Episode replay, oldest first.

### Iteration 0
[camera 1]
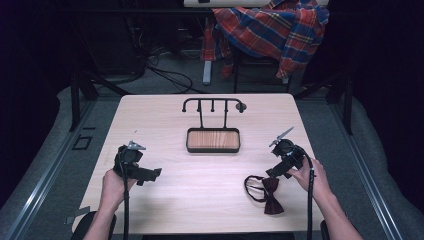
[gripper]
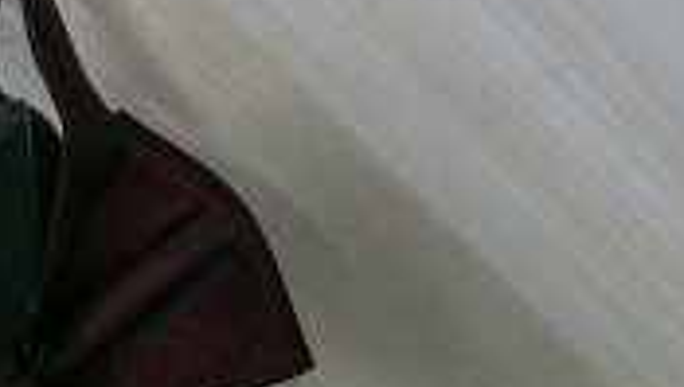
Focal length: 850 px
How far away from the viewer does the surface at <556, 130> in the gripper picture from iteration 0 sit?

About 17 cm


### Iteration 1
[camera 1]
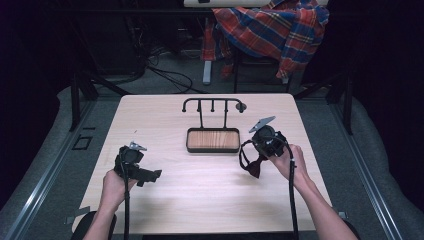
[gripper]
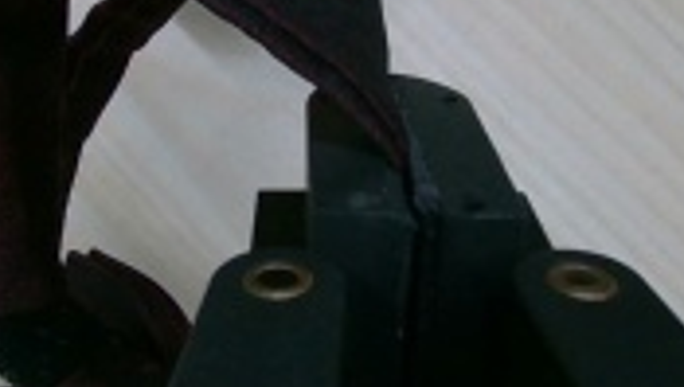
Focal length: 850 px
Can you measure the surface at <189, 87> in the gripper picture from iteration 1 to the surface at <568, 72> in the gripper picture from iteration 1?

About 11 cm

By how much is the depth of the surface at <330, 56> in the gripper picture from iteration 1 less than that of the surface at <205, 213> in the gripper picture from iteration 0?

6 cm

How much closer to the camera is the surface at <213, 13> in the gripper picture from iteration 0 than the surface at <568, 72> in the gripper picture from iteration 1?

10 cm

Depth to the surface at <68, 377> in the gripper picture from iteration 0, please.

About 14 cm

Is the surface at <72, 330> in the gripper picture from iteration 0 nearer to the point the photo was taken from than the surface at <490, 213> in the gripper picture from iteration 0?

Yep

